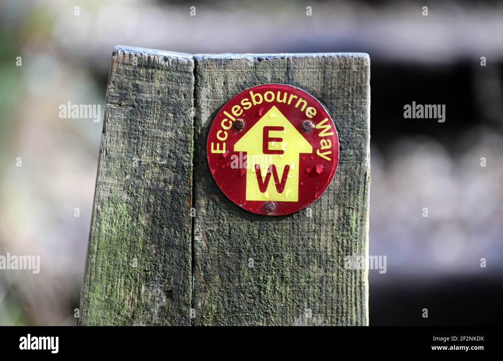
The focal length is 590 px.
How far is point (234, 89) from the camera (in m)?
0.343
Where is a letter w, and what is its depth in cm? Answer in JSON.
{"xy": [268, 176], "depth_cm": 34.0}
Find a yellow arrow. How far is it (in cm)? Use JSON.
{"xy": [273, 158], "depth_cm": 33.9}
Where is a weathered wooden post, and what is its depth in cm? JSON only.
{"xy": [216, 230], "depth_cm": 34.0}
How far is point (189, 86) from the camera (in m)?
0.345
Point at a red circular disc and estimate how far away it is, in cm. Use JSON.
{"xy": [272, 149], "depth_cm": 34.0}
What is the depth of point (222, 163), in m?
0.339
